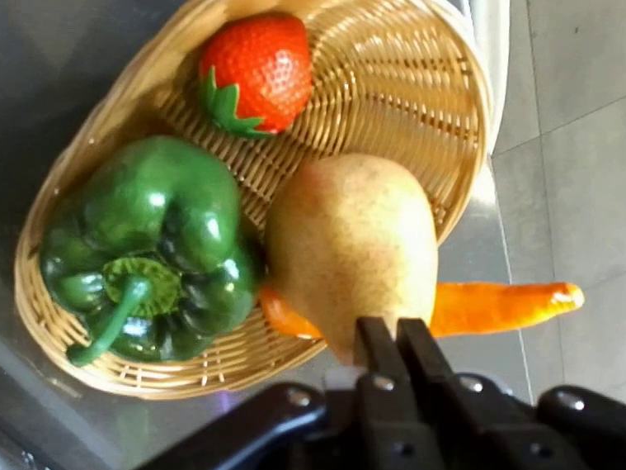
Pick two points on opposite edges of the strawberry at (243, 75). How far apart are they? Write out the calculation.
Physical size ≈ 4.4 cm
Opposite edges: (198, 75), (312, 75)
Size in pixels = 312 - 198 = 114 px
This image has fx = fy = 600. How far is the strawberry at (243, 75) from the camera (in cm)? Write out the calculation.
Distance from the camera = focal length · physical size / size in pixels = 600 · 4.4 / 114 = 23.2 cm
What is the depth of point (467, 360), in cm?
44.7
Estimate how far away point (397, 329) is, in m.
0.165
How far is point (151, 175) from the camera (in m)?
0.204
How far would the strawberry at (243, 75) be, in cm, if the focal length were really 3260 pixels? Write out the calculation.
Distance from the camera = focal length · physical size / size in pixels = 3260 · 4.4 / 114 = 125.8 cm
